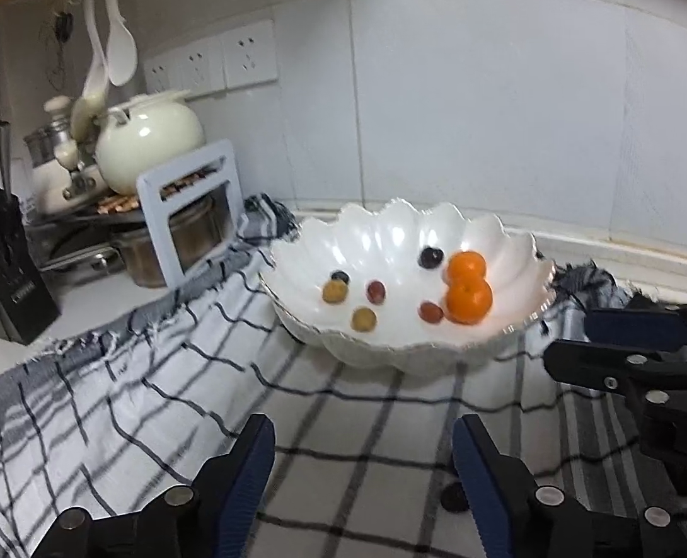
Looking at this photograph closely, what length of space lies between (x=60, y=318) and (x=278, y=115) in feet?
1.438

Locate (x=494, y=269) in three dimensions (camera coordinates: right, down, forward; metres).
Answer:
(0.169, -0.013, 0.413)

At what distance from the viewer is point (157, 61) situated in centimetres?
50.6

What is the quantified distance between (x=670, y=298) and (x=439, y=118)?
0.379m

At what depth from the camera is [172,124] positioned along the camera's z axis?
440mm

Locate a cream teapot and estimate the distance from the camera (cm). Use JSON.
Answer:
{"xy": [150, 137], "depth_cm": 42.4}

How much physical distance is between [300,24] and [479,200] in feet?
1.081

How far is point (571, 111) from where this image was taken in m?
0.367

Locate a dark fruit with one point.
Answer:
(454, 499)

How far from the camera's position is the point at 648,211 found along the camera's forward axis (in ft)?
1.244

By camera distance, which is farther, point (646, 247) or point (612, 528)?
point (646, 247)

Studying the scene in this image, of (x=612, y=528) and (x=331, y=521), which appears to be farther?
(x=331, y=521)

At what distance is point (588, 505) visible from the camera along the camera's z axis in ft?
0.573

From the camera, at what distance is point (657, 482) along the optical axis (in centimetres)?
15.5

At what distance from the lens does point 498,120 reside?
16.13 inches

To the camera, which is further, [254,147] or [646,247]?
[254,147]

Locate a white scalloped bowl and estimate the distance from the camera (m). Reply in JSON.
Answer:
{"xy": [368, 238], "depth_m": 0.470}

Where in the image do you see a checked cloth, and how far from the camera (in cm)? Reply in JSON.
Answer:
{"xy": [305, 461], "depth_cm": 25.1}

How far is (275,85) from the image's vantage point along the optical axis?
481 mm

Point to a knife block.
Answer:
(2, 273)

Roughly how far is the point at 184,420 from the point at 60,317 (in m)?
0.355

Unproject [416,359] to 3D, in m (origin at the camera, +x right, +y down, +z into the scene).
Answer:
(0.051, 0.056, 0.262)

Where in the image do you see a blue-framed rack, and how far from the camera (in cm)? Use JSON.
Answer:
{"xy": [191, 210], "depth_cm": 48.3}
